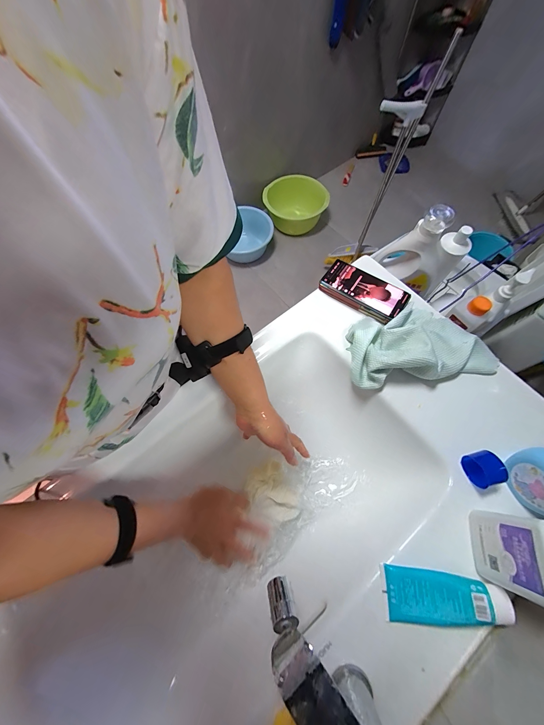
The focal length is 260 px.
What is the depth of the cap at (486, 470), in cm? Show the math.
Endpoints: (466, 476), (503, 462)
Physical size ≈ 5.8 cm
Size in pixels = √((503 - 466)² + (476 - 462)²) = 40 px
Distance from the camera = focal length · physical size / size in pixels = 260 · 5.8 / 40 = 37.7 cm
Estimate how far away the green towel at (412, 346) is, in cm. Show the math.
Endpoints: (350, 377), (497, 357)
Physical size ≈ 25.6 cm
Size in pixels = √((497 - 350)² + (377 - 357)²) = 148 px
Distance from the camera = focal length · physical size / size in pixels = 260 · 25.6 / 148 = 45.0 cm
